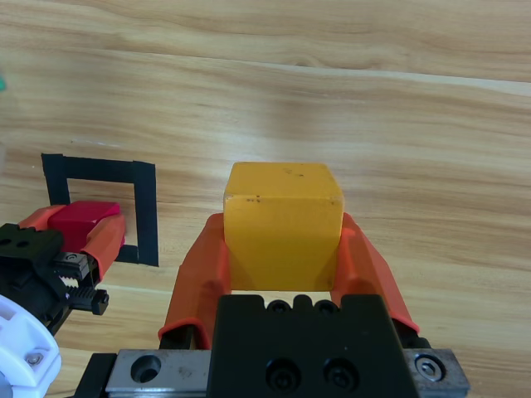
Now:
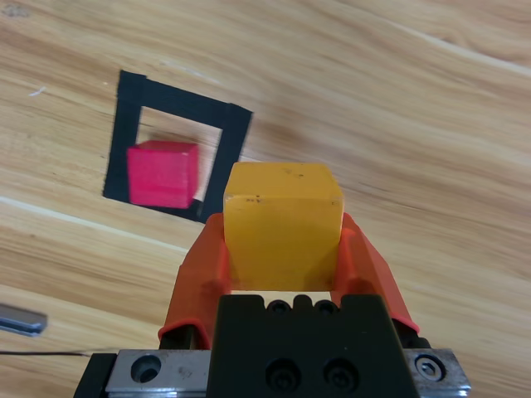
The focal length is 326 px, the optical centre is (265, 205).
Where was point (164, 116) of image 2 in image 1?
[86, 182]
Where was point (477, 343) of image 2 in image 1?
[431, 330]
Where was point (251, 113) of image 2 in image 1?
[154, 165]
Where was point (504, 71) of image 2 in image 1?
[363, 79]
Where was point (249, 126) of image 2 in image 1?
[156, 176]
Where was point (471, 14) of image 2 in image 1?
[314, 38]
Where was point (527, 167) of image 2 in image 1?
[418, 158]
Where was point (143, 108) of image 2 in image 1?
[67, 179]
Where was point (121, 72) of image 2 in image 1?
[42, 155]
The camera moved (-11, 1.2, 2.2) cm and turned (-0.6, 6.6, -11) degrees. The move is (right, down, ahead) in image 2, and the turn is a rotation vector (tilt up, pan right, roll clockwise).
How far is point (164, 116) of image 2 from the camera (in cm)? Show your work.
Match in image 1: (86, 182)
Lens distortion: small
Without the rotation = (86, 182) rotated by (0.6, -6.6, 11) degrees = (42, 137)
Parallax in x = 42 − 164 = -122 px
Pixels from centre = 42 − 265 = -223 px
Depth = (focal length × move right − pixels from centre × move ahead) ÷ parallax = (326 × (-11) − (-223) × 2.2) ÷ (-122) = (-3586 − (-490.6)) ÷ (-122) = -3095.4 ÷ (-122) = 25.4 cm
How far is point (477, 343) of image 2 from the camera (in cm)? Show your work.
Match in image 1: (431, 330)
Lens distortion: small
Without the rotation = (431, 330) rotated by (0.6, -6.6, 11) degrees = (361, 345)
Parallax in x = 361 − 477 = -116 px
Pixels from centre = 361 − 265 = 96 px
Depth = (focal length × move right − pixels from centre × move ahead) ÷ parallax = (326 × (-11) − 96 × 2.2) ÷ (-116) = (-3586 − 211.2) ÷ (-116) = -3797.2 ÷ (-116) = 32.7 cm
